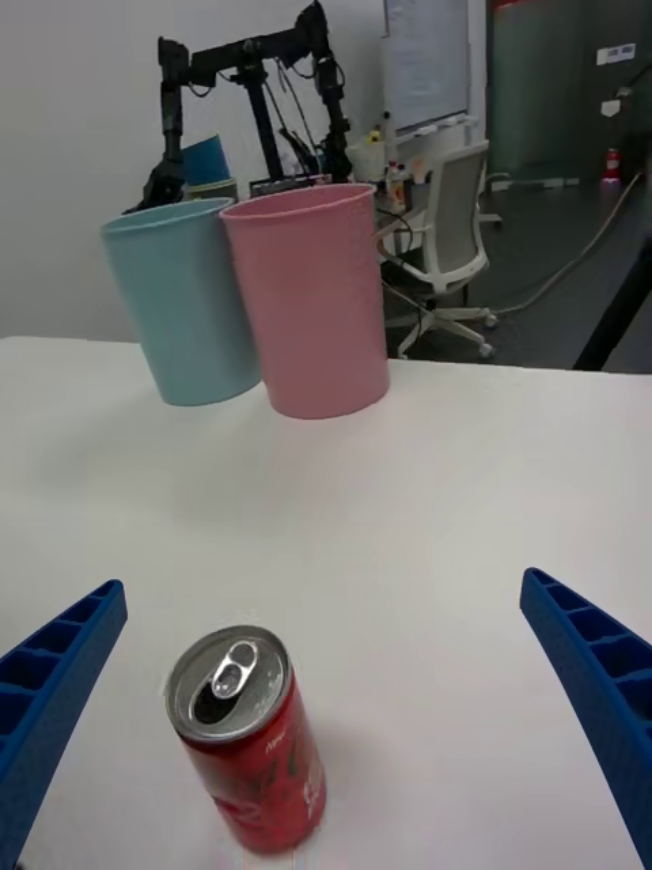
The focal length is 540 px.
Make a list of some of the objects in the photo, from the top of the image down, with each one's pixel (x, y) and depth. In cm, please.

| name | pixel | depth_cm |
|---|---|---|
| whiteboard | [425, 45] | 346.1 |
| red fire extinguisher | [611, 174] | 575.5 |
| white office chair | [454, 252] | 253.1 |
| pink trash bin | [307, 267] | 51.2 |
| light blue trash bin | [173, 271] | 59.2 |
| red soda can | [234, 702] | 20.9 |

